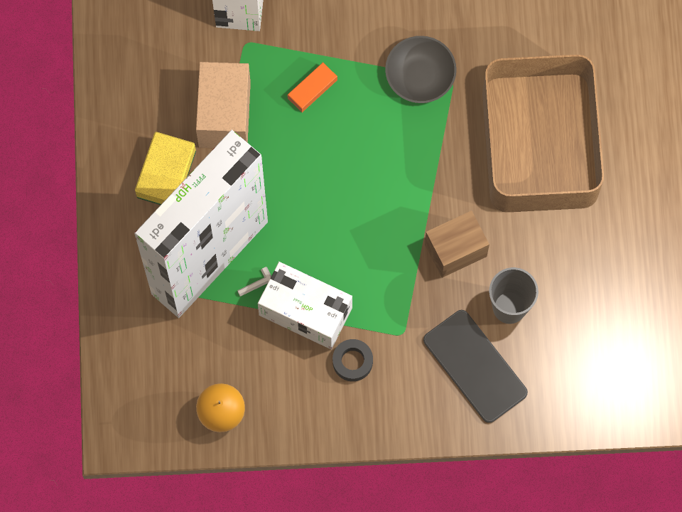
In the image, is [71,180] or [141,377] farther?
[71,180]

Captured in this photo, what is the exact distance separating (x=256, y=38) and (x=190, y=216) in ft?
1.603

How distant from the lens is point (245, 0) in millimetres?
3650

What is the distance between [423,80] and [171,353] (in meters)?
0.537

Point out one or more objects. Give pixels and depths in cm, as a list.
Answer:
- sponge [164, 168]: 367.4 cm
- box [204, 224]: 339.2 cm

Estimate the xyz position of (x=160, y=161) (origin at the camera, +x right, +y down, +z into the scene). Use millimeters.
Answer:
(-255, -133, 3676)

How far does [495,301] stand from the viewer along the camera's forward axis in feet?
11.977

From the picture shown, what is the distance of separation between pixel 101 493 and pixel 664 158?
1113 millimetres

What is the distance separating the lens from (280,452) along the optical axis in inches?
141.81

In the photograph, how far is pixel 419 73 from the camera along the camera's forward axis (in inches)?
147.42

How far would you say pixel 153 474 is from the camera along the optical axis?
3.613 m

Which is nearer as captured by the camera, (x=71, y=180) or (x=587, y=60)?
(x=587, y=60)

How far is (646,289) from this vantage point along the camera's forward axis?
12.021 ft

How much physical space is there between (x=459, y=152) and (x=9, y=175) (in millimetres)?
962

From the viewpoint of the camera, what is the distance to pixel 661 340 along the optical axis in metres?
3.645

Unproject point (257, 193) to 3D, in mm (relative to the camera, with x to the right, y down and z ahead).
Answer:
(-113, -84, 3517)

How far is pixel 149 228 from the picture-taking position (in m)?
3.355
